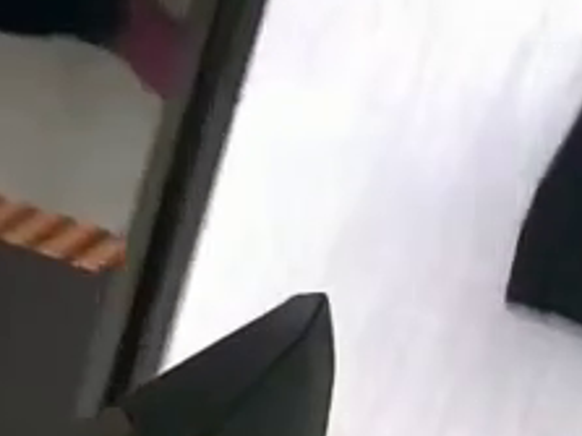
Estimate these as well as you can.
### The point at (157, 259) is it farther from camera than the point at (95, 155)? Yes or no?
no

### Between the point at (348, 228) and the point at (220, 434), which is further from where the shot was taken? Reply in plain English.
The point at (348, 228) is farther.

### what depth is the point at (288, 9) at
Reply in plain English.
I'd say 180 millimeters.

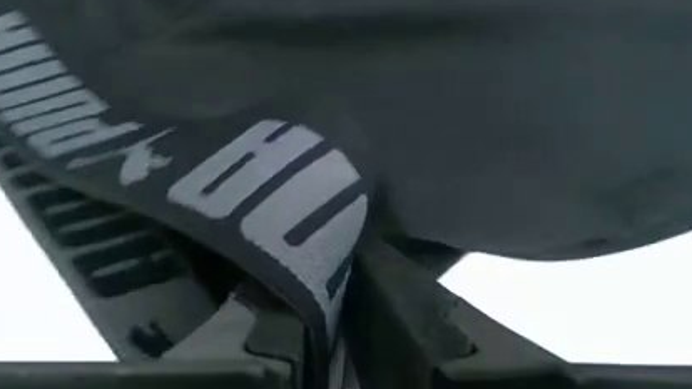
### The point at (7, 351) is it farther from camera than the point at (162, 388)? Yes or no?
yes

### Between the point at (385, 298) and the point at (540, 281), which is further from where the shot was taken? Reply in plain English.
The point at (540, 281) is farther.

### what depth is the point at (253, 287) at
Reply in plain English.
I'd say 76 millimeters.

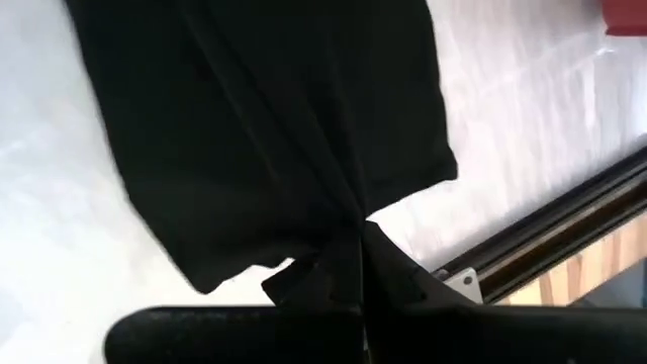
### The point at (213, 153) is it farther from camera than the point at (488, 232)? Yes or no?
no

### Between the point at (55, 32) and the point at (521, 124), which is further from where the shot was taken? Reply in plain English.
The point at (521, 124) is farther.

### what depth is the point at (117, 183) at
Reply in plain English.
I'd say 194 millimeters.

